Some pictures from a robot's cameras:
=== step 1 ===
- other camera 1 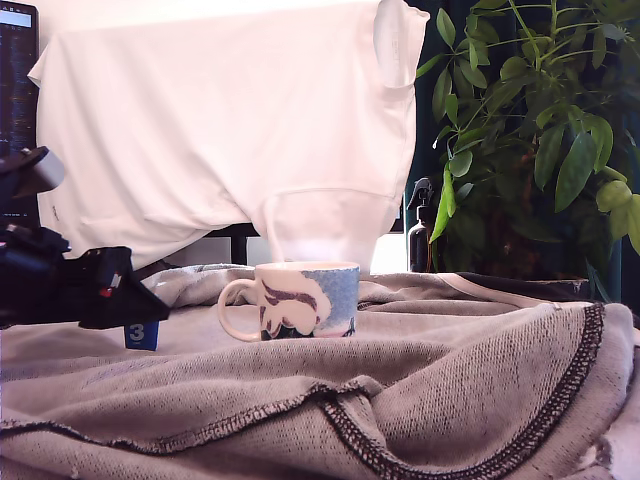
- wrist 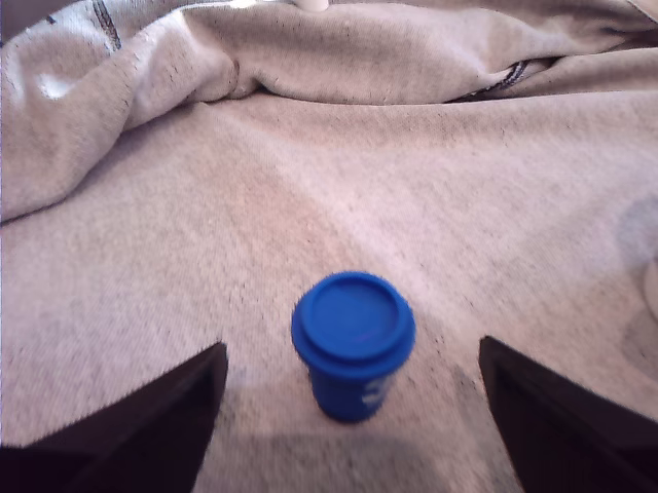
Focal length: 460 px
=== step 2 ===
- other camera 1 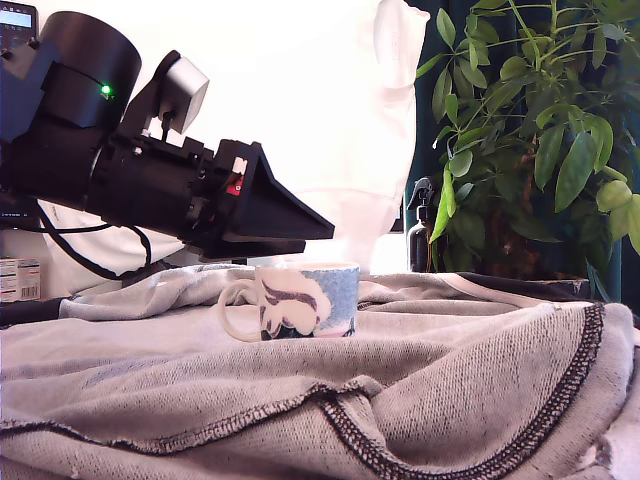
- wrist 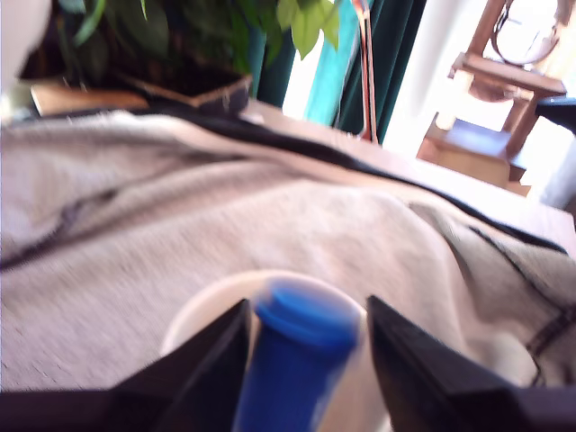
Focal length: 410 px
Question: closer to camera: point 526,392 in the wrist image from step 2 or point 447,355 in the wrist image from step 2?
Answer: point 526,392 in the wrist image from step 2

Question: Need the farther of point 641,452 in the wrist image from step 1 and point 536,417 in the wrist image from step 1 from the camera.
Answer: point 536,417 in the wrist image from step 1

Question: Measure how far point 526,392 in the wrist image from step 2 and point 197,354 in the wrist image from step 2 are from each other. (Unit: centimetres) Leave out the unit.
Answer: 6.7

